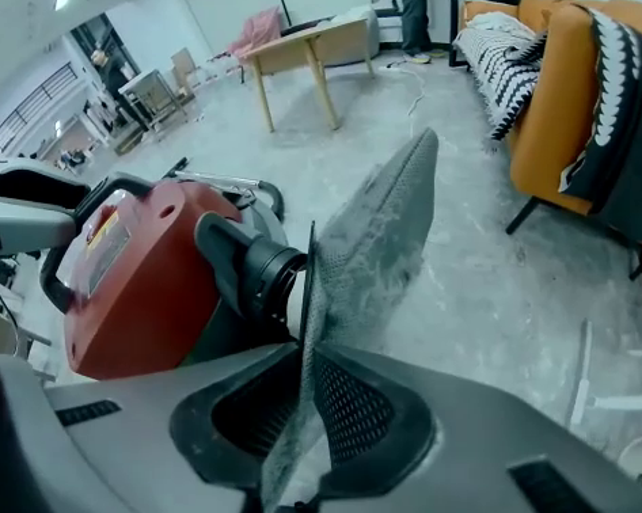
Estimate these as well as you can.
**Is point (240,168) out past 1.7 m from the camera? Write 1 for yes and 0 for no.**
0

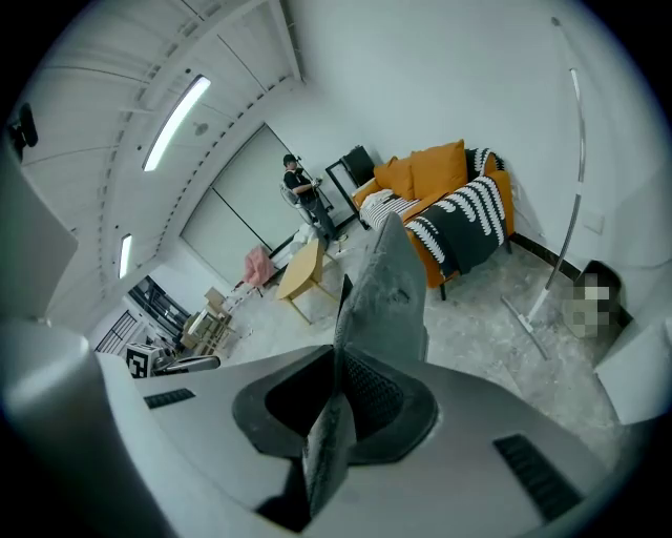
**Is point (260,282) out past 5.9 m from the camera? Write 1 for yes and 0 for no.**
0

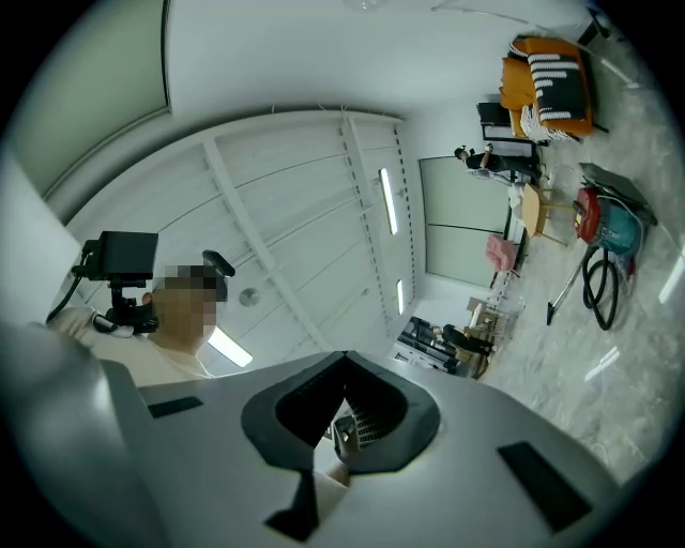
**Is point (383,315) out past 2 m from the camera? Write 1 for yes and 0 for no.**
1

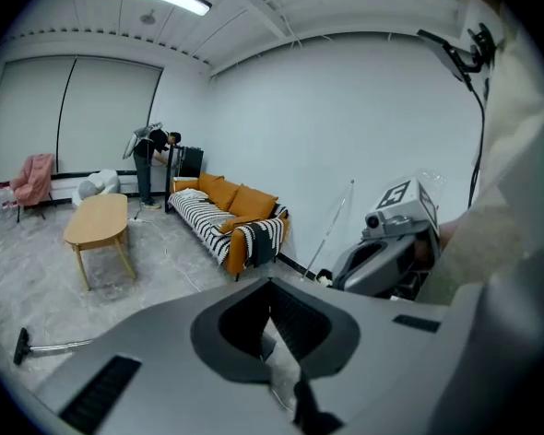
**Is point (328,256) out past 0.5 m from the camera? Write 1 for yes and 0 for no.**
1

